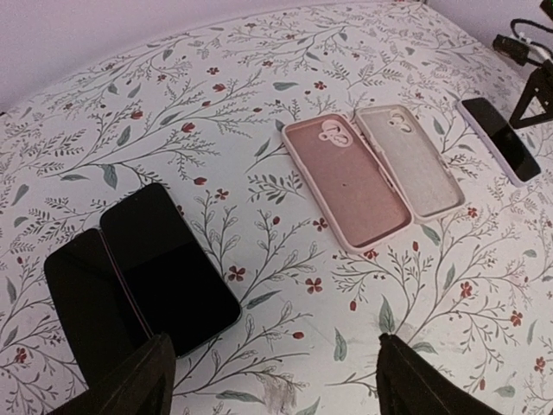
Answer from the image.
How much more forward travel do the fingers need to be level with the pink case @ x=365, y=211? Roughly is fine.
About 7 inches
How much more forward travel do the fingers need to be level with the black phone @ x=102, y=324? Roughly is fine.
About 3 inches
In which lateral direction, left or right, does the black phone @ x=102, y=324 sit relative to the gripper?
Left
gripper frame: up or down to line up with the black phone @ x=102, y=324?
Down
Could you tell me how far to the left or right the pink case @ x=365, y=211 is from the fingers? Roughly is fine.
3 inches right
